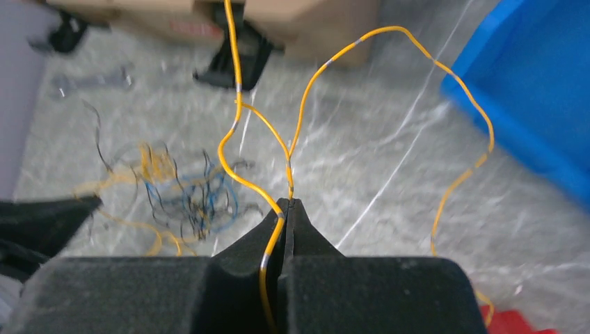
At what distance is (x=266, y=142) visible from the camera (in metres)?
0.396

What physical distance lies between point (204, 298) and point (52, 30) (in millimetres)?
462

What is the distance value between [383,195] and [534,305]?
0.167 m

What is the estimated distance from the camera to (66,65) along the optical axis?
576mm

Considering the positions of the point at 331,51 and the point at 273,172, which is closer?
the point at 331,51

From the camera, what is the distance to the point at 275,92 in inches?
15.60

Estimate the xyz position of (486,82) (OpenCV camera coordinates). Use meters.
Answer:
(0.187, -0.083, 0.300)

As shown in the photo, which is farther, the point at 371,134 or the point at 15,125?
the point at 15,125

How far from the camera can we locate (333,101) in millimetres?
365

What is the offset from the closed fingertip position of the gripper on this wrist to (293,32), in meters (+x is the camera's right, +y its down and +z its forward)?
(0.000, -0.132, 0.107)

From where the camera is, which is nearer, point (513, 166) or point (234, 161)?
point (513, 166)

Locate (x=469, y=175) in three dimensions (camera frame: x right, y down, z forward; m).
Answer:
(0.171, 0.010, 0.303)

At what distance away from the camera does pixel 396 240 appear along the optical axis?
325 millimetres

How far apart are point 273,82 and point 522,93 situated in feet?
0.905

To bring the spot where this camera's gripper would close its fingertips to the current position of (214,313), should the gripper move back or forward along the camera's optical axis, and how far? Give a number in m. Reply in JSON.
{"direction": "back", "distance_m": 0.112}

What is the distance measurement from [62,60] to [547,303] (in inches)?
32.47

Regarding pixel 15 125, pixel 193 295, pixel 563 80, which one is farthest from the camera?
pixel 15 125

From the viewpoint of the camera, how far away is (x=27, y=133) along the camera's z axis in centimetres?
63.4

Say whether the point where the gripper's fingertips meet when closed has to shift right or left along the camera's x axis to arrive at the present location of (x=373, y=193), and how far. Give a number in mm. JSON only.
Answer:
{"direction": "right", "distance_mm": 87}

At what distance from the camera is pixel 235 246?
87 mm

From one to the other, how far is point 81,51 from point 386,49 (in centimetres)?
56.1

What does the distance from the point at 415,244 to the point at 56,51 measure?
454mm

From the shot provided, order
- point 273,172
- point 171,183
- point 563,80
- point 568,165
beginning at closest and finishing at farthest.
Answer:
point 568,165, point 563,80, point 273,172, point 171,183

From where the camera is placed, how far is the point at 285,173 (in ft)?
1.251

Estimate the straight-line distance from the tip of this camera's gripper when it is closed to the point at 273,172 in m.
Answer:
0.241

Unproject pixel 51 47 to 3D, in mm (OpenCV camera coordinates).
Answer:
(-283, -134, 340)

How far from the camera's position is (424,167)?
320 mm
